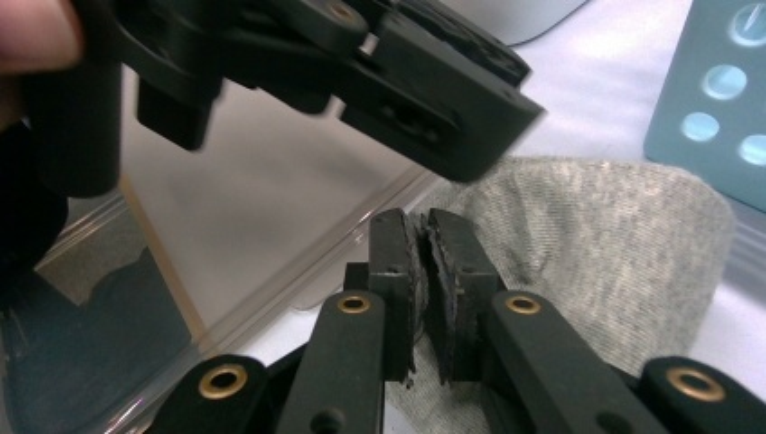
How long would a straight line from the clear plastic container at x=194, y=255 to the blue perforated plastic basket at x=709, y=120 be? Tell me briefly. The distance is about 17.6 cm.
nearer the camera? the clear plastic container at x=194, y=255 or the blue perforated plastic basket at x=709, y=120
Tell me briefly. It's the blue perforated plastic basket.
